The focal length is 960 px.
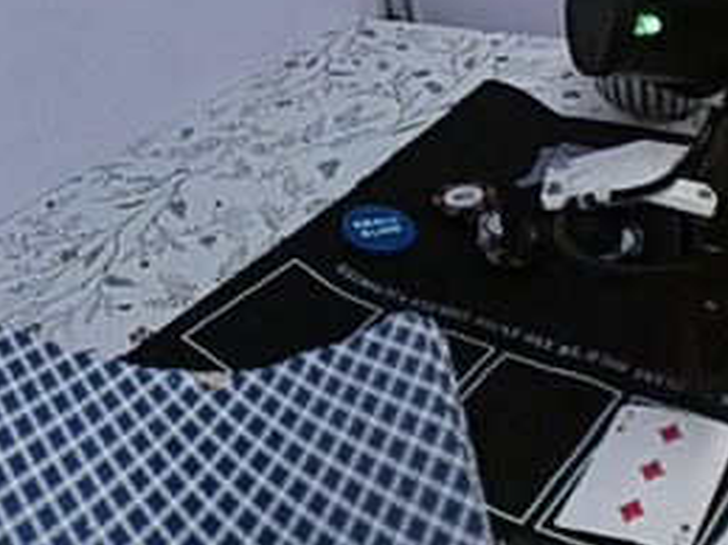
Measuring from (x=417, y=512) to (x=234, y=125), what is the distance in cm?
74.9

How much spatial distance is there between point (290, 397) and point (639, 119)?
636mm

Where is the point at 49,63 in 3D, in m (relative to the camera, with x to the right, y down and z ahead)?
(-0.254, -0.167, 0.731)

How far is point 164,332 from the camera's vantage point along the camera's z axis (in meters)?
0.546

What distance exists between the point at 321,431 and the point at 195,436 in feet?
0.049

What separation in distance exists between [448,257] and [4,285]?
31.4 cm

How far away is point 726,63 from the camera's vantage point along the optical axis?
0.324 metres

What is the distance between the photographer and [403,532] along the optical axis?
0.328ft

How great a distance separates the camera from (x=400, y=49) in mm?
900

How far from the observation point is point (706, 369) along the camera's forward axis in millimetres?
423

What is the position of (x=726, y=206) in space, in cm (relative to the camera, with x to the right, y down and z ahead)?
(14.7, -2.2, 37.0)

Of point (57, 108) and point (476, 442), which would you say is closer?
point (476, 442)

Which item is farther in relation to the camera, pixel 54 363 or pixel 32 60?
pixel 32 60

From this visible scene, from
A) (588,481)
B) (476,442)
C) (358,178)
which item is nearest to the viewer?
(588,481)

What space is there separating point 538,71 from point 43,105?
0.420 meters

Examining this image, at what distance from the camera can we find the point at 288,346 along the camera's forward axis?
53.8cm

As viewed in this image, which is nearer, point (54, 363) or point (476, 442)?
point (54, 363)

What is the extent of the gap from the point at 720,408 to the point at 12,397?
404 millimetres

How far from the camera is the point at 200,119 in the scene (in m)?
0.843

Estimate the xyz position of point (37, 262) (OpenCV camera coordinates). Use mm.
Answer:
(-237, -4, 674)

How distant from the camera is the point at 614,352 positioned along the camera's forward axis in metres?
0.496

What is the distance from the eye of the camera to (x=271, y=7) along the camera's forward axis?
90.6cm

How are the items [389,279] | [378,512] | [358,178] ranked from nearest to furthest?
[378,512] < [389,279] < [358,178]
